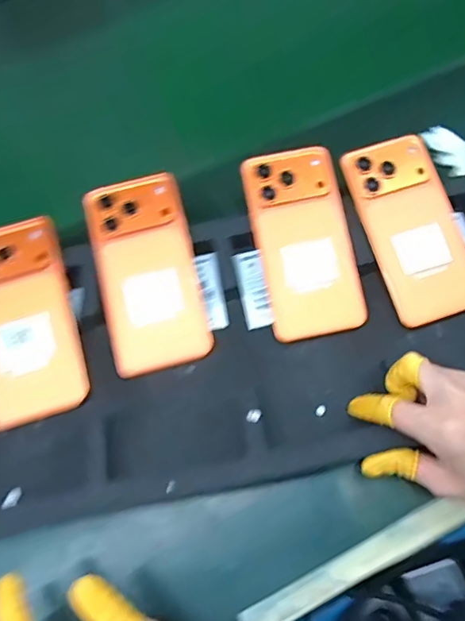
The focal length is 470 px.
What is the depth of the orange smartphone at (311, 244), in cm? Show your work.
Opposite edges: (284, 152), (324, 336)
Real span across the line of sight ≈ 16.0 cm
Span in the image = sqrt((324 - 284)^2 + (336 - 152)^2) = 188 px
Depth = focal length * real span / span in the image = 470 * 16.0 / 188 = 40.0 cm
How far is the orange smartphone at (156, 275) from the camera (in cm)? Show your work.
Opposite edges: (126, 181), (167, 367)
Real span across the line of sight ≈ 16.0 cm
Span in the image = sqrt((167 - 126)^2 + (367 - 181)^2) = 190 px
Depth = focal length * real span / span in the image = 470 * 16.0 / 190 = 39.6 cm
